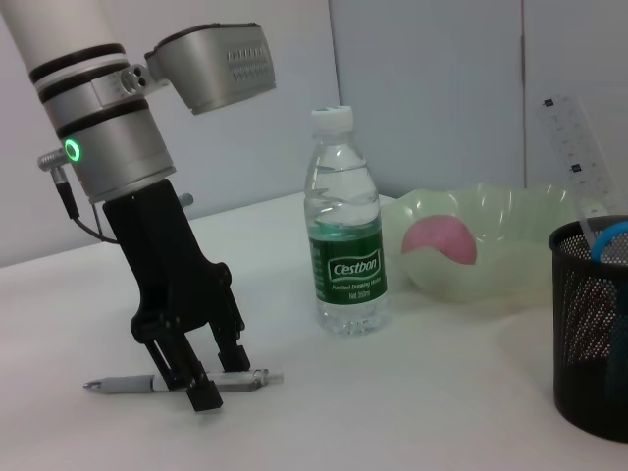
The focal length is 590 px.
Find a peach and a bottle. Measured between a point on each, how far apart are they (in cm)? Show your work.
Peach: pixel (441, 240), depth ≈ 52.4 cm
Bottle: pixel (343, 236), depth ≈ 44.7 cm
Offset across the image ≈ 8.9 cm
Depth offset = 52.4 − 44.7 = 7.7 cm
Straight-line distance = √(offset across the image² + depth offset²) = √(8.9² + 7.7²) = 11.8 cm
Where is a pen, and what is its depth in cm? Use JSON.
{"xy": [250, 377], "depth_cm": 42.5}
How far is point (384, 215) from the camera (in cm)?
62.3
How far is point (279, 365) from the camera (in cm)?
45.1
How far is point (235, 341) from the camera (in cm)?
42.4
